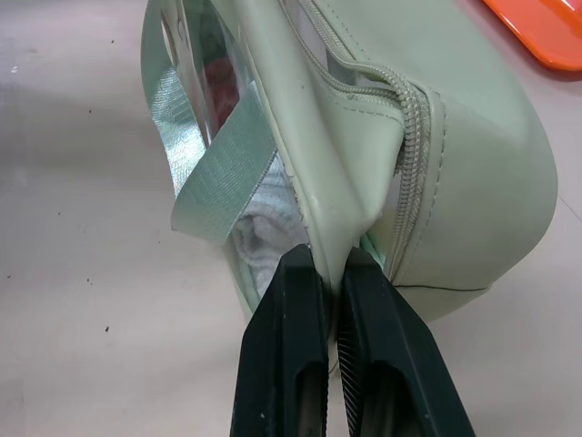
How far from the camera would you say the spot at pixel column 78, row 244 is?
229 mm
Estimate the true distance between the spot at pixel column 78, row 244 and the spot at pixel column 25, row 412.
95 mm
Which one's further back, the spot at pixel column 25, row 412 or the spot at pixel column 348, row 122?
the spot at pixel column 25, row 412
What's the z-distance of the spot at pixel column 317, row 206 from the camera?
72 mm
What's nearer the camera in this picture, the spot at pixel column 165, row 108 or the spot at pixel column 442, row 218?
the spot at pixel column 442, row 218
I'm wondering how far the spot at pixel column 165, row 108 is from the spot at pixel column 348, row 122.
144 mm
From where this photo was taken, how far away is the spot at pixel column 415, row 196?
88 mm
